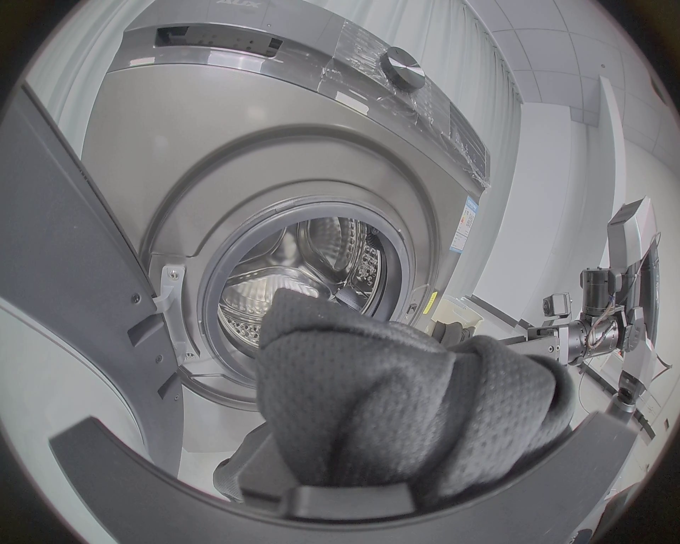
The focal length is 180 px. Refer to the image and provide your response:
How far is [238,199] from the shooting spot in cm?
16.2

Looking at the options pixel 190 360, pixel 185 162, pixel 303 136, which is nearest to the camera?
pixel 185 162

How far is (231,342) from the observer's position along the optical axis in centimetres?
22.9

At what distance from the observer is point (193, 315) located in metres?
0.181

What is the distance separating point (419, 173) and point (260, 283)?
50.1cm

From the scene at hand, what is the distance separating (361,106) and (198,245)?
22.9cm

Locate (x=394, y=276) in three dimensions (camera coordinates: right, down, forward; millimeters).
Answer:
(101, 9, 327)

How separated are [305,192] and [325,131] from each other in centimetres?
6.9

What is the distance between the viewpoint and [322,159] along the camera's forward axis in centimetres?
18.1

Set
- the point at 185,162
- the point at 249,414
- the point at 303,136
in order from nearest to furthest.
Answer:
the point at 185,162 → the point at 303,136 → the point at 249,414

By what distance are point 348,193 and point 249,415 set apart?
0.435 m

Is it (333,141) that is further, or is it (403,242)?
(403,242)

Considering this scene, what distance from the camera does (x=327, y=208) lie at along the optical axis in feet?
0.671

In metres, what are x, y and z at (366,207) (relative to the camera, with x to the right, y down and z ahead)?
(0.035, -0.083, 0.229)

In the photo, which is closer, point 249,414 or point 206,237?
point 206,237

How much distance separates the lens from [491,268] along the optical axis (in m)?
1.917

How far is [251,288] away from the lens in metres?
0.526

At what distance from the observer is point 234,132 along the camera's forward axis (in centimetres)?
12.7

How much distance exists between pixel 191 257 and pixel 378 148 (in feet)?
0.804

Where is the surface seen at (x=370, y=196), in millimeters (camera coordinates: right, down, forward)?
(41, -98, 228)

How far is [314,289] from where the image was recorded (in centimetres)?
62.7

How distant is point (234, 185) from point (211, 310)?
144 mm
